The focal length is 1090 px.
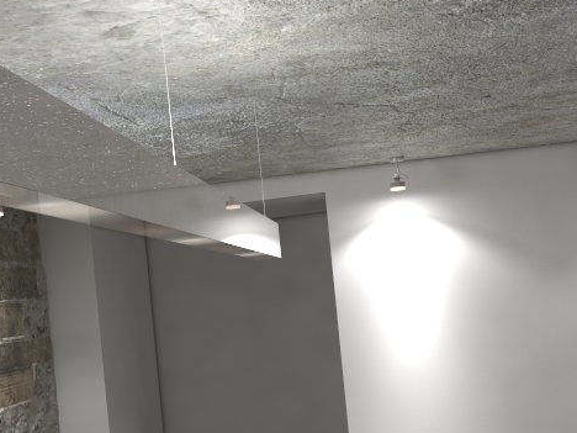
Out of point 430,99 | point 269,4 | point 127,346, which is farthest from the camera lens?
point 127,346

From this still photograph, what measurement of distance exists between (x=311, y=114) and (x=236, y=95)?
0.56 m

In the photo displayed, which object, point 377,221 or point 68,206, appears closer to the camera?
point 68,206

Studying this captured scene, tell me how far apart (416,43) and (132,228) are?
1.54 m

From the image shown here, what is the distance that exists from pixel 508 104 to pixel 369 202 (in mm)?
1631

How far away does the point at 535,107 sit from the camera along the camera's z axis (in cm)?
445

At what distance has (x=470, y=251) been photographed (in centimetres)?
574

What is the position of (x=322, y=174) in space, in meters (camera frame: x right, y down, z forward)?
(0.18, -0.22, 5.83)

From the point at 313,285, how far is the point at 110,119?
3680 mm

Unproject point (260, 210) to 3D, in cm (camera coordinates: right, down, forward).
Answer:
(-17, -4, 649)

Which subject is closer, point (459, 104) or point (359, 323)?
point (459, 104)

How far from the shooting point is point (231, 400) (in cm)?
717

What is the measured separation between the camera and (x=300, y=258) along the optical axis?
719cm

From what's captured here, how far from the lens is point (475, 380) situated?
18.7 ft

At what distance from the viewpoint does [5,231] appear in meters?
5.39

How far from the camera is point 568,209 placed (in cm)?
570

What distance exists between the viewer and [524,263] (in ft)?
18.7

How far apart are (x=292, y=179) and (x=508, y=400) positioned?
1.60 m

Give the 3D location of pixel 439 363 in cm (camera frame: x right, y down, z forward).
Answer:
(78, 76, 571)

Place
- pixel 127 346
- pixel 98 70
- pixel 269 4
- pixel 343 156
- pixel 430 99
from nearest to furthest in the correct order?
pixel 269 4, pixel 98 70, pixel 430 99, pixel 343 156, pixel 127 346

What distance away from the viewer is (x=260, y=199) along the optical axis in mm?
5856

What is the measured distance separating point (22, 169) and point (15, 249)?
460 cm

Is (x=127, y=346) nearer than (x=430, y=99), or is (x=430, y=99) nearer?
(x=430, y=99)
